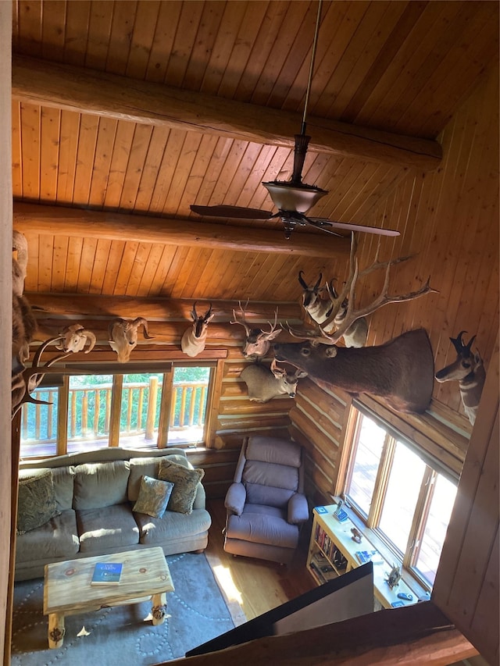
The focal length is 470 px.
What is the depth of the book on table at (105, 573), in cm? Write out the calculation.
Endpoints: (92, 573), (121, 573)
Actual span ≈ 29.4 cm
Span in the image = 121 - 92 = 29 px
Distance = focal length × actual span / span in the image = 470 × 29.4 / 29 = 476.5 cm
